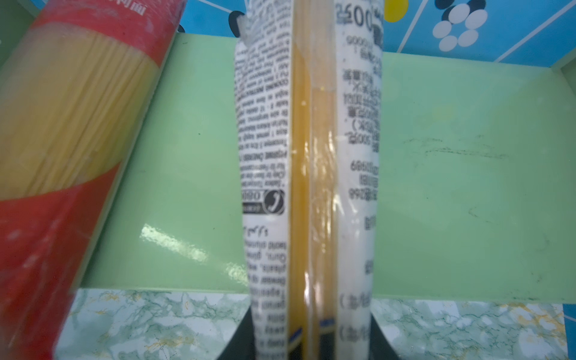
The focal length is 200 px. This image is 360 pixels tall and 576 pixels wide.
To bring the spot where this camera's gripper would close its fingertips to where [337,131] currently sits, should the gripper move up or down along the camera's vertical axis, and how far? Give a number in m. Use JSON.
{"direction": "up", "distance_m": 0.064}

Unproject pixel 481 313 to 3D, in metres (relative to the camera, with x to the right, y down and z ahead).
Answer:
(0.336, 0.238, 0.371)

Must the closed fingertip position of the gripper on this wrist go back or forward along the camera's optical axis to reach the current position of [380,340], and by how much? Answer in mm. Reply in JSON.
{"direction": "back", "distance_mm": 42}

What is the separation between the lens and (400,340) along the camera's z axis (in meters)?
0.346

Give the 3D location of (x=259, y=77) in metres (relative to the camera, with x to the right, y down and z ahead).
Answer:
(-0.013, -0.031, 0.069)

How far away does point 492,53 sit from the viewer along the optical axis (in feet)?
0.874

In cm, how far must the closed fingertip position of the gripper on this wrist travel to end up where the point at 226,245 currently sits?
5.4

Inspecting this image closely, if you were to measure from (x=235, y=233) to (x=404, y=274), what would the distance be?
108mm

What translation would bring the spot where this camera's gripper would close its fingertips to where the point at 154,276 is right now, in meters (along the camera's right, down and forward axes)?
(-0.083, 0.002, 0.019)

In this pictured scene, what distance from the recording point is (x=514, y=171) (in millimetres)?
154

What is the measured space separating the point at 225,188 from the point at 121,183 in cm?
6.7

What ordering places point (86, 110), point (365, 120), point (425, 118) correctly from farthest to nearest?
point (425, 118) > point (86, 110) > point (365, 120)

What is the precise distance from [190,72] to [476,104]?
245 millimetres

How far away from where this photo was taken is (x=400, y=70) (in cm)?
18.4

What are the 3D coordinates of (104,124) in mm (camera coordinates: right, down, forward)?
(-114, -28, 117)

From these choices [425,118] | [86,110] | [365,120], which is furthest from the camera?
[425,118]

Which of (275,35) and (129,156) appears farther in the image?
(129,156)

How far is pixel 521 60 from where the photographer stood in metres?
0.263

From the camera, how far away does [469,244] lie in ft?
0.435

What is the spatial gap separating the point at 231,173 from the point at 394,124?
13.2cm

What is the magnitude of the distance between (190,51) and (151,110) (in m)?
0.063

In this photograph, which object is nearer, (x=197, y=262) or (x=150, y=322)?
(x=197, y=262)

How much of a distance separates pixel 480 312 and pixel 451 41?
438 mm

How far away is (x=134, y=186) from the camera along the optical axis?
0.431ft

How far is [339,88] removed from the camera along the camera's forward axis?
0.066 m

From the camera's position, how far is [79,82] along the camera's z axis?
0.383 feet

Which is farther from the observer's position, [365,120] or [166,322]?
[166,322]
